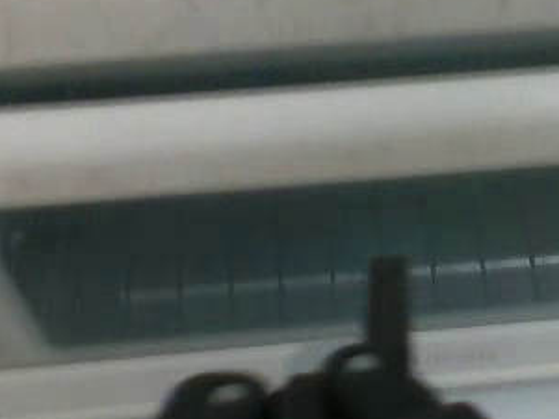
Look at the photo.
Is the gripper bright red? No, it's black.
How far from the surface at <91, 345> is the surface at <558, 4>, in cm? 25.8
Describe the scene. A blurry, slightly tilted close-up shows a pale surface with a long dark recess running across it. Inside the recess are evenly spaced thin vertical lines and a light horizontal strip, a bit like a vent. A dark gripper reaches up from the bottom edge.
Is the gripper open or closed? It looks closed.
